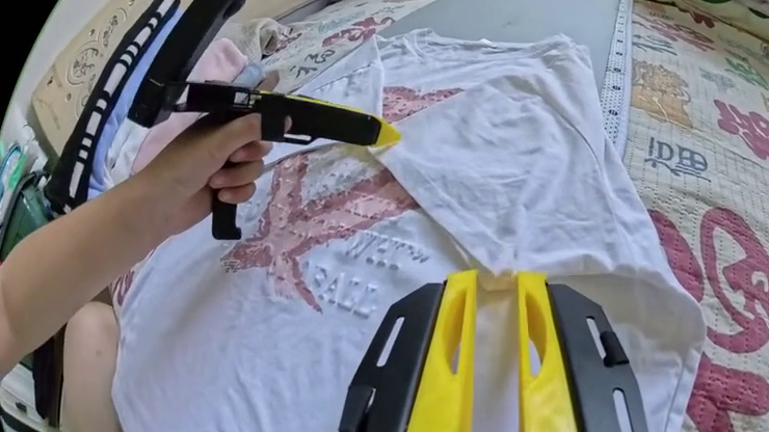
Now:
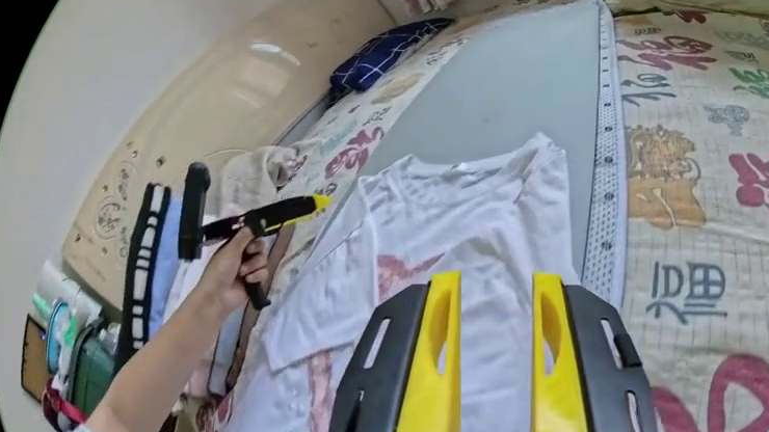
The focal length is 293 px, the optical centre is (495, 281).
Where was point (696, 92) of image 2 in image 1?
[694, 59]
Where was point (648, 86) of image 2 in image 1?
[656, 43]
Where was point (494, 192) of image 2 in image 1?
[514, 60]
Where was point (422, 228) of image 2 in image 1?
[437, 72]
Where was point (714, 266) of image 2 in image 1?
[698, 153]
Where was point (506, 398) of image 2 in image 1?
[518, 188]
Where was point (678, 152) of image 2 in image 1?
[674, 83]
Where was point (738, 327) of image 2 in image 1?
[720, 191]
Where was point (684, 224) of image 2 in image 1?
[675, 123]
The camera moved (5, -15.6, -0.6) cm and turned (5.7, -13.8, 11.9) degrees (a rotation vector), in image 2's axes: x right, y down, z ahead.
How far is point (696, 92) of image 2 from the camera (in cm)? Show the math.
In image 1: (694, 59)
Lens distortion: too large to triangulate
Depth ~ 33.1 cm
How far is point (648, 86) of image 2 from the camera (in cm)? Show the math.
In image 1: (656, 43)
Lens distortion: too large to triangulate
Depth ~ 37.4 cm
